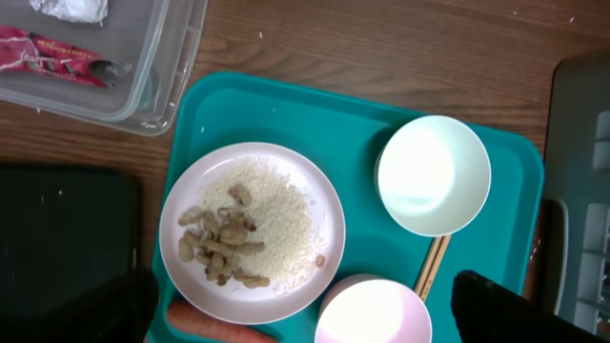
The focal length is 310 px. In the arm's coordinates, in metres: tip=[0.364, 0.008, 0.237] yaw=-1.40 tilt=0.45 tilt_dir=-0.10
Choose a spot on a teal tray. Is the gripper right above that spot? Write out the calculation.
Teal tray: at (240, 108)
Going straight down, the gripper lands at: (275, 200)
Offset right in the image ≈ -0.037 m
Offset up in the image ≈ 0.097 m
Image right, in the arm's axes = (cos(yaw), sin(yaw)) = (cos(-1.40), sin(-1.40)) = (0.170, -0.985)
Image up, in the arm's axes = (-sin(yaw), cos(yaw)) = (0.985, 0.170)
Move = offset right × image right + offset up × image up = -0.037 × (0.170, -0.985) + 0.097 × (0.985, 0.170) = (0.089, 0.053) m
Target = tip + move = (0.364, 0.008) + (0.089, 0.053) = (0.453, 0.061) m
Length of the move = √(0.089² + 0.053²) = 0.104 m
Lined up (within 0.02 m)? 0.104 ≥ 0.02, so no
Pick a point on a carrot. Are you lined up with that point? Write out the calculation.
Carrot: at (187, 318)
Going straight down, the gripper lands at: (275, 200)
Offset right in the image ≈ -0.088 m
Offset up in the image ≈ -0.116 m
Image right, in the arm's axes = (cos(yaw), sin(yaw)) = (cos(-1.40), sin(-1.40)) = (0.170, -0.985)
Image up, in the arm's axes = (-sin(yaw), cos(yaw)) = (0.985, 0.170)
Move = offset right × image right + offset up × image up = -0.088 × (0.170, -0.985) + (-0.116) × (0.985, 0.170) = (-0.129, 0.067) m
Target = tip + move = (0.364, 0.008) + (-0.129, 0.067) = (0.235, 0.075) m
Length of the move = √((-0.129)² + 0.067²) = 0.145 m
Lined up (within 0.02 m)? 0.145 ≥ 0.02, so no
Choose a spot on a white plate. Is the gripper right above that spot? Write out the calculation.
White plate: at (240, 305)
Going straight down, the gripper lands at: (275, 200)
Offset right in the image ≈ -0.036 m
Offset up in the image ≈ -0.111 m
Image right, in the arm's axes = (cos(yaw), sin(yaw)) = (cos(-1.40), sin(-1.40)) = (0.170, -0.985)
Image up, in the arm's axes = (-sin(yaw), cos(yaw)) = (0.985, 0.170)
Move = offset right × image right + offset up × image up = -0.036 × (0.170, -0.985) + (-0.111) × (0.985, 0.170) = (-0.115, 0.017) m
Target = tip + move = (0.364, 0.008) + (-0.115, 0.017) = (0.249, 0.025) m
Length of the move = √((-0.115)² + 0.017²) = 0.116 m
Lined up (within 0.02 m)? 0.116 ≥ 0.02, so no
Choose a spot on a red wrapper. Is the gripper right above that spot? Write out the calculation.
Red wrapper: at (32, 53)
Going straight down, the gripper lands at: (275, 200)
Offset right in the image ≈ -0.212 m
Offset up in the image ≈ 0.132 m
Image right, in the arm's axes = (cos(yaw), sin(yaw)) = (cos(-1.40), sin(-1.40)) = (0.170, -0.985)
Image up, in the arm's axes = (-sin(yaw), cos(yaw)) = (0.985, 0.170)
Move = offset right × image right + offset up × image up = -0.212 × (0.170, -0.985) + 0.132 × (0.985, 0.170) = (0.094, 0.231) m
Target = tip + move = (0.364, 0.008) + (0.094, 0.231) = (0.458, 0.239) m
Length of the move = √(0.094² + 0.231²) = 0.249 m
Lined up (within 0.02 m)? 0.249 ≥ 0.02, so no
